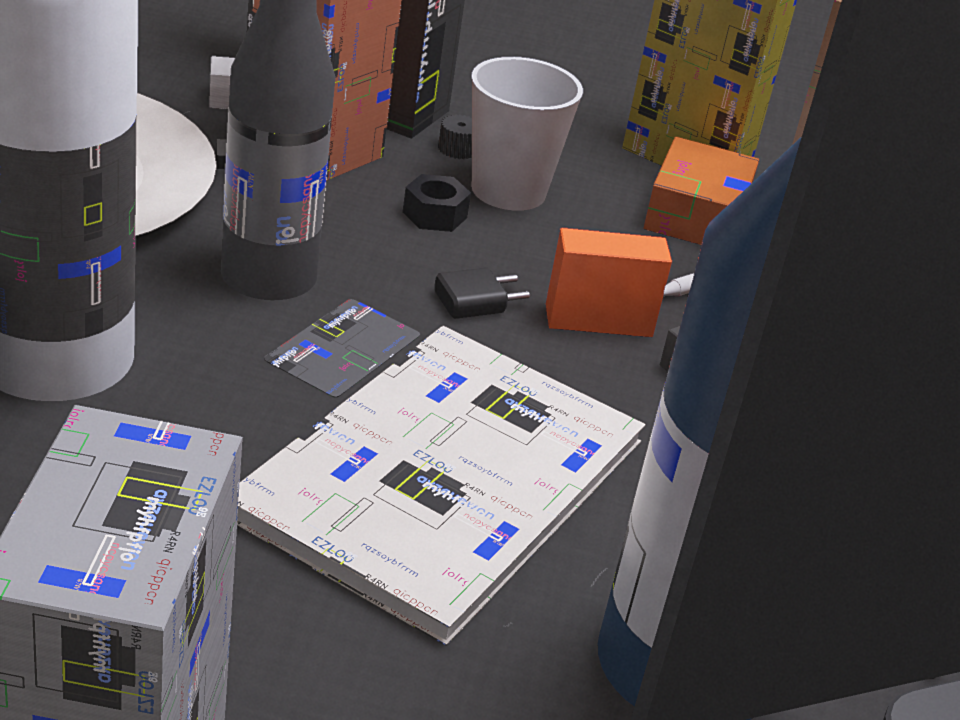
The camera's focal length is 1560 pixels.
What's the range from the camera to the cup at pixel (517, 131)? Write numbers in words.
one hundred three centimetres
Is it the box at pixel (607, 282) or point (875, 624) that's farther from the camera?
the box at pixel (607, 282)
Report the point-to-point distance between the cup at pixel (517, 131) and the box at pixel (607, 282). Write numbers in words.
fourteen centimetres
camera to the nut at pixel (436, 202) longer than camera to point (609, 534)?
yes
Give me the depth of point (110, 329). Write numbers in words.
eighty-four centimetres
Between the nut at pixel (436, 202) and point (609, 534), how far is it? Write numbers in words.
thirty centimetres
Point (837, 396) — depth? Write numbers in words.
forty-six centimetres
